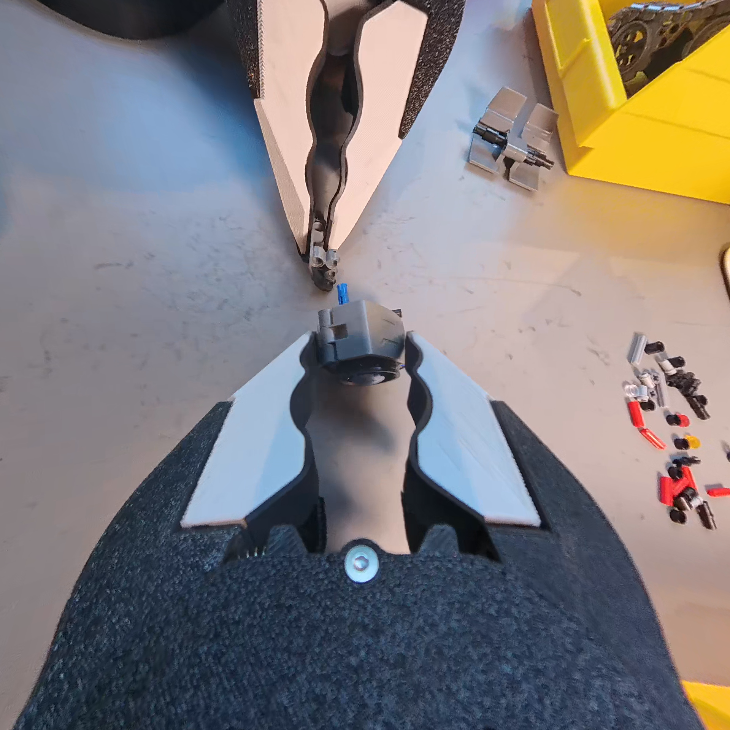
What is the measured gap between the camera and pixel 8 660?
0.361 ft

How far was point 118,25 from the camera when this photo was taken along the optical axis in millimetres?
175

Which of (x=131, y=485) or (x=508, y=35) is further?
(x=508, y=35)

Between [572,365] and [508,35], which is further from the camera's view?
[508,35]

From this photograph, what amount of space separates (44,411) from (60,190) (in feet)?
0.360

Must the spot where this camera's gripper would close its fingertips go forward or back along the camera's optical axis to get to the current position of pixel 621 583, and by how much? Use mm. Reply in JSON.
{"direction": "back", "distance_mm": 100}

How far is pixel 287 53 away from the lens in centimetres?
11.9

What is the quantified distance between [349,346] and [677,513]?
0.727ft

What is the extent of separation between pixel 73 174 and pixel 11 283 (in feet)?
0.207

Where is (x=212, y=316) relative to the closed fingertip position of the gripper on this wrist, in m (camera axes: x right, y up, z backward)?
(-0.077, 0.010, -0.002)

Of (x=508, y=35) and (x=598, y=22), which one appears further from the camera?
(x=508, y=35)

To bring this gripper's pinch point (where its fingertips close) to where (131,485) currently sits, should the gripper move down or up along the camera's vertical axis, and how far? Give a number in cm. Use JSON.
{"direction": "down", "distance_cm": 6.6}

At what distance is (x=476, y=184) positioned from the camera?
21.5 cm

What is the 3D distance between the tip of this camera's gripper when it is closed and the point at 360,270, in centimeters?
4.9

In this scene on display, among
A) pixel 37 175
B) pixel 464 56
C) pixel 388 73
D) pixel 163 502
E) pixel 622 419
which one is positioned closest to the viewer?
pixel 163 502

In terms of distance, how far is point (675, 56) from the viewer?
0.786 feet

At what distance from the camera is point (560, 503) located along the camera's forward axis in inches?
2.56

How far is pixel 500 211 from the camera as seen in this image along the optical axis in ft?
0.700

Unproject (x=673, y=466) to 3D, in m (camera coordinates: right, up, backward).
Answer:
(0.196, -0.064, -0.194)

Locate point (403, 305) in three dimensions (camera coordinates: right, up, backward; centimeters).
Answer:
(2.3, 3.5, -18.0)

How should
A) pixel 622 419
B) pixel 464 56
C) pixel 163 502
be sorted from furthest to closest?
1. pixel 464 56
2. pixel 622 419
3. pixel 163 502

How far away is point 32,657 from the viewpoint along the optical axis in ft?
0.366

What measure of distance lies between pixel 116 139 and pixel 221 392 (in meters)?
0.150

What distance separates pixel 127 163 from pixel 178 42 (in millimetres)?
94

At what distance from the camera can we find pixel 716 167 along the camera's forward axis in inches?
8.97

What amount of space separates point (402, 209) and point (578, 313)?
0.451ft

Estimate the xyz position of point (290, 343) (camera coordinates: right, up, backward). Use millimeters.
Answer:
(-39, 11, -160)
